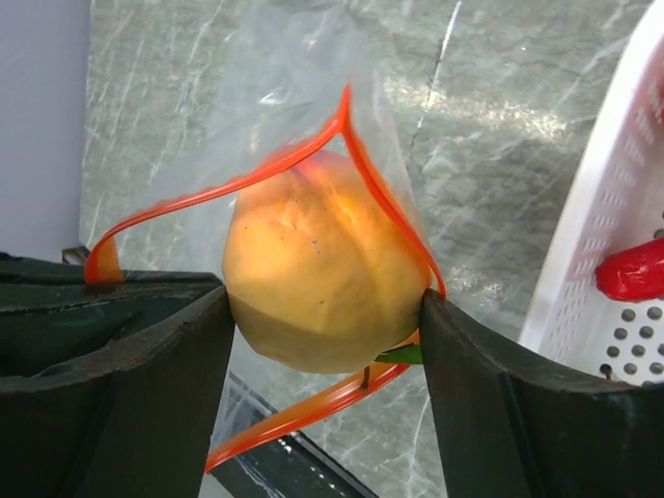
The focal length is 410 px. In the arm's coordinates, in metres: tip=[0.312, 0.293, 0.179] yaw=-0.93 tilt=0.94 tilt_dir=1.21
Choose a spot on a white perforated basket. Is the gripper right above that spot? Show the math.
White perforated basket: at (575, 327)
Spot straight below the gripper: (325, 297)
Offset right in the image ≈ 0.066 m
Offset up in the image ≈ -0.035 m
Image right, in the arm's axes = (cos(yaw), sin(yaw)) = (cos(-0.93), sin(-0.93)) = (0.598, -0.802)
Image up, in the arm's axes = (-sin(yaw), cos(yaw)) = (0.802, 0.598)
Move = offset right × image right + offset up × image up = 0.066 × (0.598, -0.802) + (-0.035) × (0.802, 0.598) = (0.011, -0.074) m
Goal = tip + move = (0.312, 0.293) + (0.011, -0.074) = (0.323, 0.219) m
Length of the move = √(0.011² + (-0.074)²) = 0.075 m
Lined up (within 0.02 m)? 0.075 ≥ 0.02, so no
